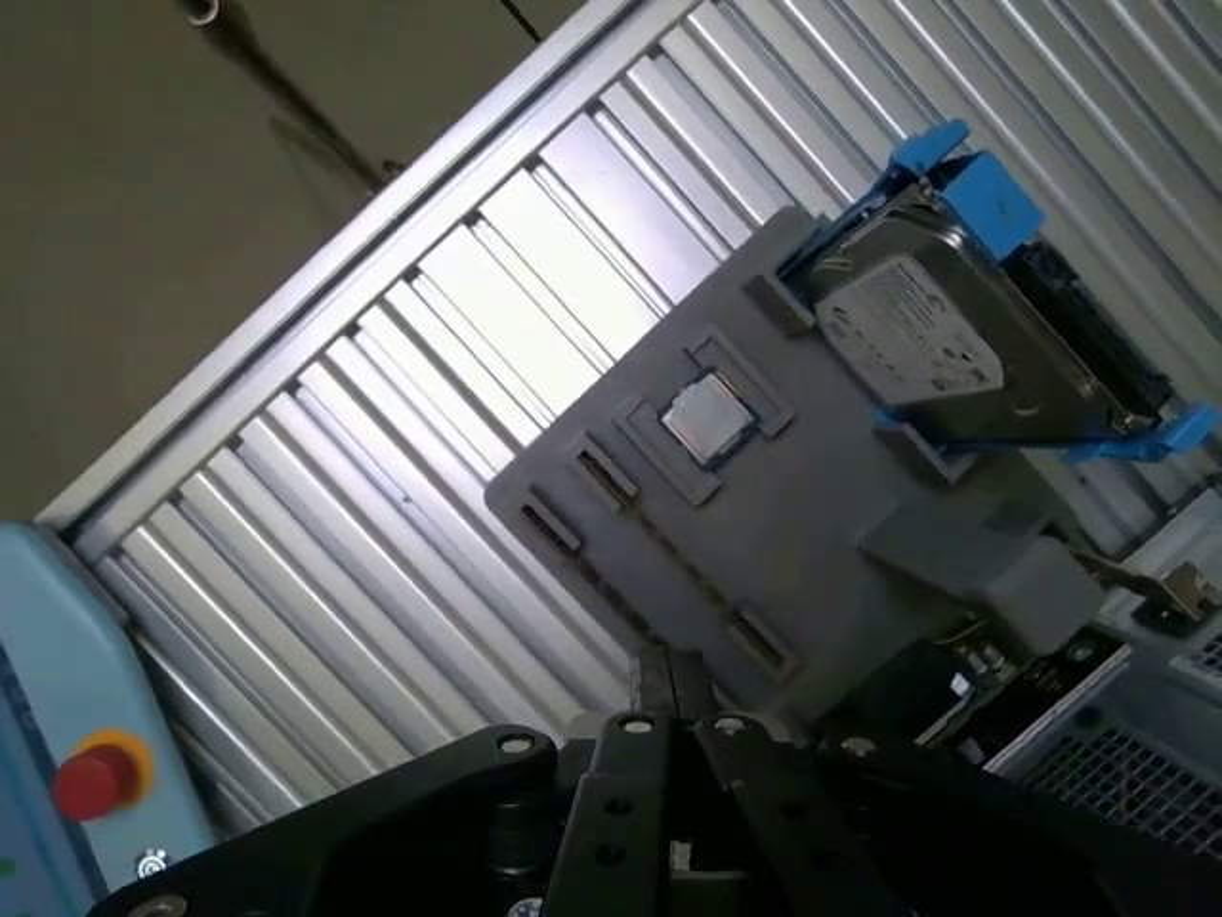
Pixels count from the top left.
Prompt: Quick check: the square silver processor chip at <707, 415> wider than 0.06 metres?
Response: No

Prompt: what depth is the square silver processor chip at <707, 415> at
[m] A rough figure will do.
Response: 0.35 metres

